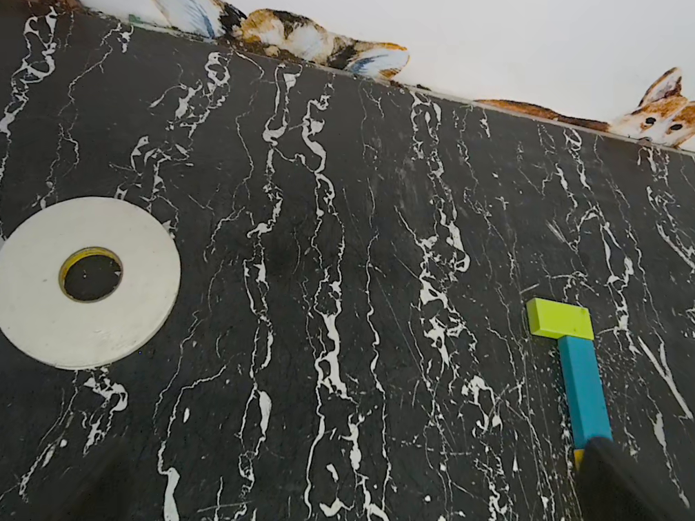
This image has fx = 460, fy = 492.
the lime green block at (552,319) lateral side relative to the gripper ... right
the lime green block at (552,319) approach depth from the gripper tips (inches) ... 10.8
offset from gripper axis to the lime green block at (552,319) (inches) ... 7.2 right and 7.8 down
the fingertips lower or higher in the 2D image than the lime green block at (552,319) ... lower
